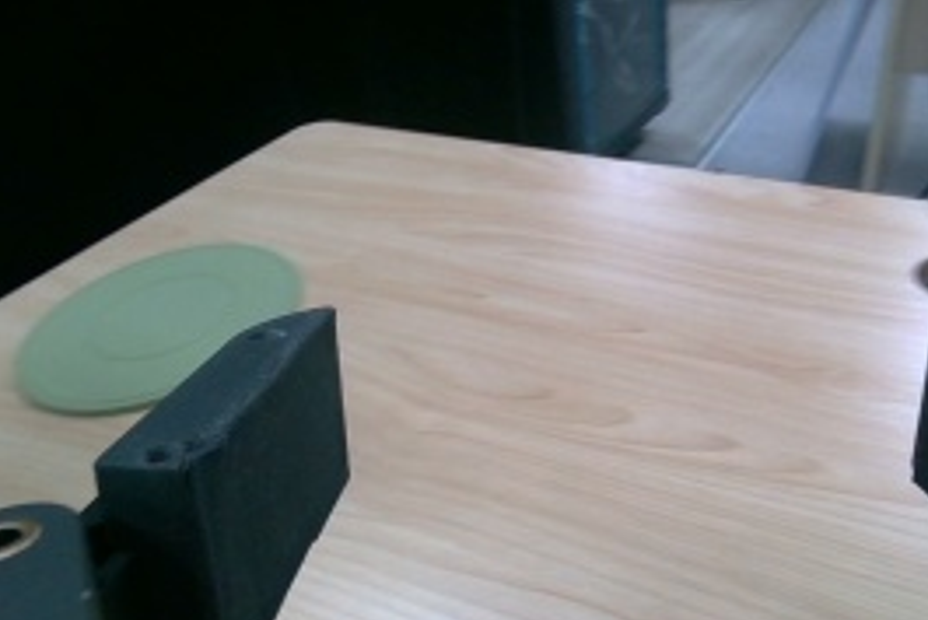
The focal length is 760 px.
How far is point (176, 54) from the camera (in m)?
1.232
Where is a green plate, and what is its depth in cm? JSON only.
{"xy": [131, 334], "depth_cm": 43.5}
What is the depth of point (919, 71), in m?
1.471
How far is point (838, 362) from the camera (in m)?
0.369
